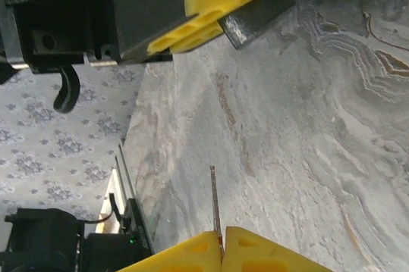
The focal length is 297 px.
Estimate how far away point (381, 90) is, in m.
0.14
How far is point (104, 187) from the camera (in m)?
0.68
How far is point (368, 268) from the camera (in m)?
0.13
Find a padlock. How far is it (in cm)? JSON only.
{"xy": [256, 18], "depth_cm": 12.2}
